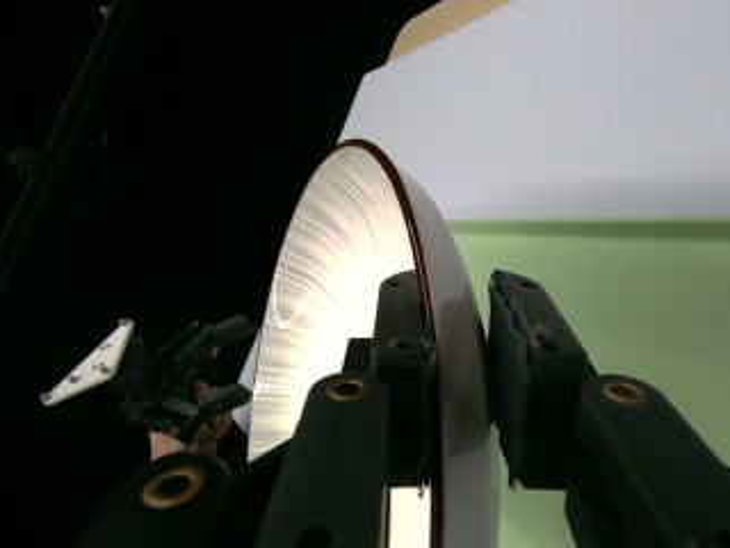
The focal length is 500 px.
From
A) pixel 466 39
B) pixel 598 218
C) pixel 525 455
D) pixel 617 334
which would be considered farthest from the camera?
pixel 466 39

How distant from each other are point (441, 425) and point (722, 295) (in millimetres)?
203

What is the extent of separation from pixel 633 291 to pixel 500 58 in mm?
274

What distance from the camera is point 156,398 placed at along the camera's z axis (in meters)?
0.477

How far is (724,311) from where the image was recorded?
208 mm

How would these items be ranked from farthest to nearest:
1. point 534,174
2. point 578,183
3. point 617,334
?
point 534,174, point 578,183, point 617,334

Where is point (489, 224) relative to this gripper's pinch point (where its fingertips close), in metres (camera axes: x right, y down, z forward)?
(0.071, -0.042, 0.239)

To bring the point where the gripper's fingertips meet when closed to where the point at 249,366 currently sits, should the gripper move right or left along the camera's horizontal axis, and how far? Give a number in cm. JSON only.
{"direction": "left", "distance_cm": 16.9}

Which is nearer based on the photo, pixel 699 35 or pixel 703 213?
pixel 703 213

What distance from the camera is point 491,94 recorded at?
42.5 cm

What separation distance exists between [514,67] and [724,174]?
225 millimetres

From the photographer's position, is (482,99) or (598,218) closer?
(598,218)

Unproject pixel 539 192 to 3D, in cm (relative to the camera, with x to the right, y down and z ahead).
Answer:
(12.2, -5.6, 33.6)

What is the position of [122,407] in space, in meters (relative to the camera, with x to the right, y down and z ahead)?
(-0.229, 0.127, 0.491)

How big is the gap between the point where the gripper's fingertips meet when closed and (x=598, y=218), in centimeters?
20.1

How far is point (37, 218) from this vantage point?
103.3cm

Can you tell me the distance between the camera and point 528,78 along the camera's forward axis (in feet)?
1.278

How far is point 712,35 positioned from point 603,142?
80 mm

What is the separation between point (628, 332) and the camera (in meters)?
0.244

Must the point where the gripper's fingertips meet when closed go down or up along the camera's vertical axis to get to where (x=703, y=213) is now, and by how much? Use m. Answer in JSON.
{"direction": "up", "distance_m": 0.037}

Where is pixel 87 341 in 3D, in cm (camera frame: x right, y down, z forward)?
(-58.5, 14.3, 110.3)

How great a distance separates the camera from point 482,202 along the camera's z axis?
386mm

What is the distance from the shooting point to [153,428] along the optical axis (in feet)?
1.545

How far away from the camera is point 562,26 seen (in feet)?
1.233

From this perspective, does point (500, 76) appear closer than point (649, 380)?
No

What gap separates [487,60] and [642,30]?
0.538ft

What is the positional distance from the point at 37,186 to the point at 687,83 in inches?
44.08
